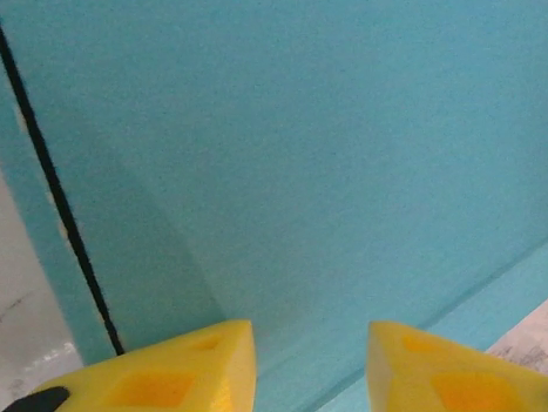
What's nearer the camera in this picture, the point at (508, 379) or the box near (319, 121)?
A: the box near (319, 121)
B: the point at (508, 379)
B: the point at (508, 379)
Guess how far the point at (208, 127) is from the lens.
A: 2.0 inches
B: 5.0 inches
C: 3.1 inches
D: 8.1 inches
C: 3.1 inches
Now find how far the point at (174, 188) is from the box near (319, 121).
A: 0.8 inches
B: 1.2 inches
B: 1.2 inches
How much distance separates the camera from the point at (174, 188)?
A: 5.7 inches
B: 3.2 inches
B: 3.2 inches
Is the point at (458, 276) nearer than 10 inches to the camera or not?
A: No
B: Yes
B: Yes
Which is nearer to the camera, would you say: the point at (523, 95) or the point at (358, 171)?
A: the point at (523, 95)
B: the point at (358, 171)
B: the point at (358, 171)
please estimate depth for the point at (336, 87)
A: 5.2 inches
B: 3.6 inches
B: 3.6 inches
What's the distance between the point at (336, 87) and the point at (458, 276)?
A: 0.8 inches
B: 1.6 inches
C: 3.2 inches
C: 3.2 inches
